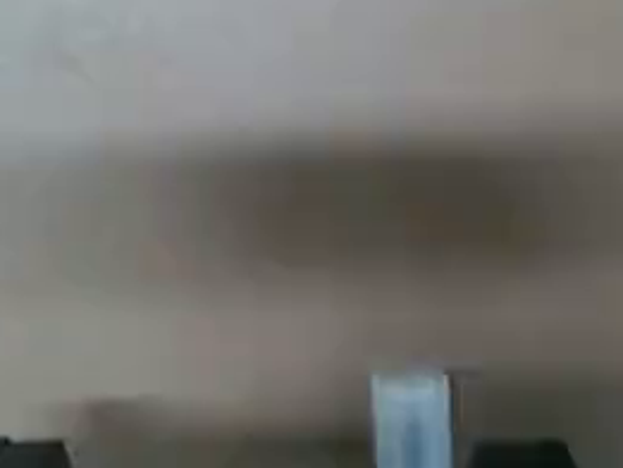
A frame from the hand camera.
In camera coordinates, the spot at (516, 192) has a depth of 0.19 metres.
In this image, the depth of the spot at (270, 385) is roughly 0.19 metres.
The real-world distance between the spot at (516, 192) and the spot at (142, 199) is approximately 0.08 metres.
